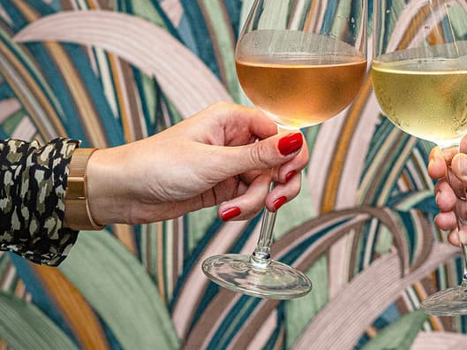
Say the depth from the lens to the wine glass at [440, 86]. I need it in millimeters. The wine glass at [440, 86] sits 639mm from the camera.
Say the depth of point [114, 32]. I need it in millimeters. Point [114, 32] sits 1036mm from the camera.
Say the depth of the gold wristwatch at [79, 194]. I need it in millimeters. The gold wristwatch at [79, 194] sits 744mm from the camera.
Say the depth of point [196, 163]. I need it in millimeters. Point [196, 163] sits 717mm from the camera.
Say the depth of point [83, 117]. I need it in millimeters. Point [83, 117] sits 1041mm from the camera.
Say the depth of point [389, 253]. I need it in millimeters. Point [389, 253] sits 1036mm from the camera.
